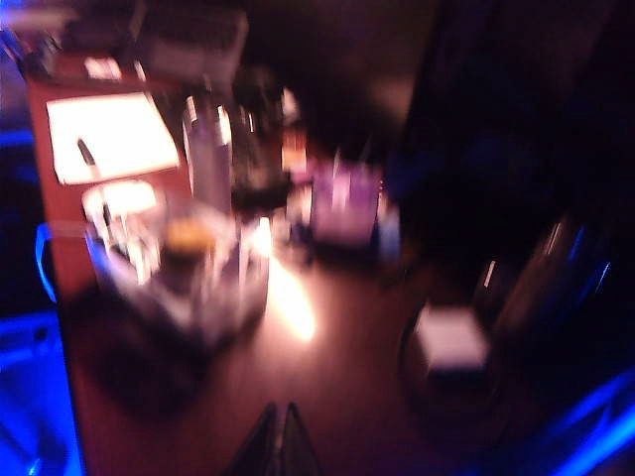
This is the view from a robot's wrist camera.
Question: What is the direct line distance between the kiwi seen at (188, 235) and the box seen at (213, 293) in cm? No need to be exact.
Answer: approx. 9 cm

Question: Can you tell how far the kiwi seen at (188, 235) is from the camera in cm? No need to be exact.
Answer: approx. 58 cm

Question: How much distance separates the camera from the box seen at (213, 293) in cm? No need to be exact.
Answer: approx. 54 cm

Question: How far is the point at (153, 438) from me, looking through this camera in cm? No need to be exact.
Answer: approx. 50 cm

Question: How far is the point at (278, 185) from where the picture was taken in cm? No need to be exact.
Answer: approx. 83 cm

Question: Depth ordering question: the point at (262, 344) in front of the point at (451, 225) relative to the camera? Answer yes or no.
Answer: yes

